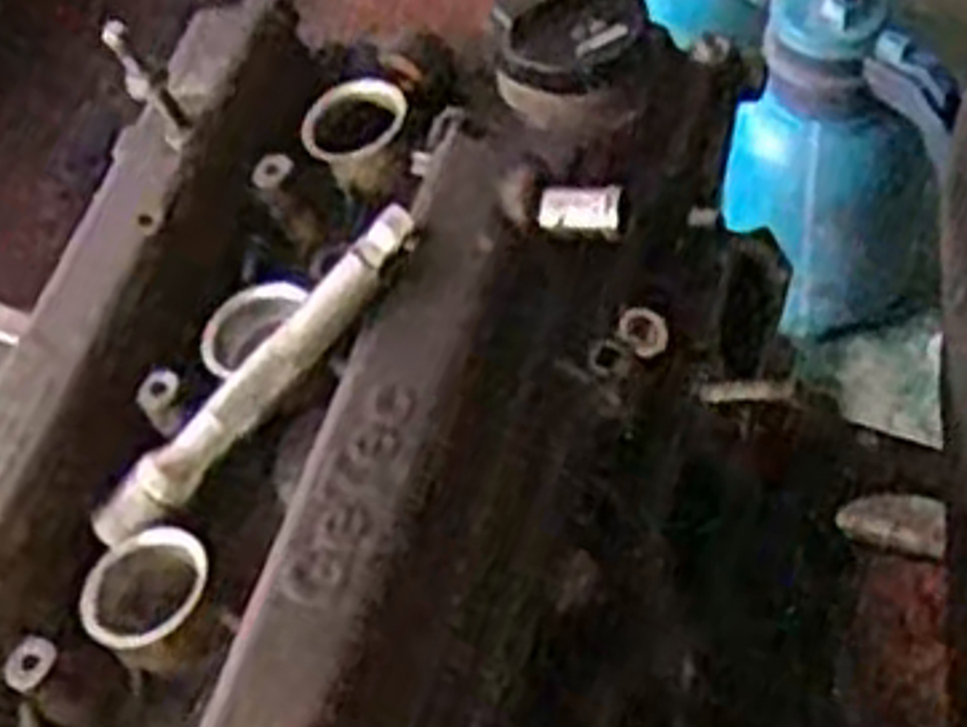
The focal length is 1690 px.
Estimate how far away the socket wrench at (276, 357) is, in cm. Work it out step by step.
Opposite edges: (415, 226), (102, 546)
True size across the view ≈ 12.7 cm
Size in the image = sqrt((415 - 102)^2 + (546 - 226)^2) = 448 px
Distance = focal length * true size / size in the image = 1690 * 12.7 / 448 = 47.9 cm
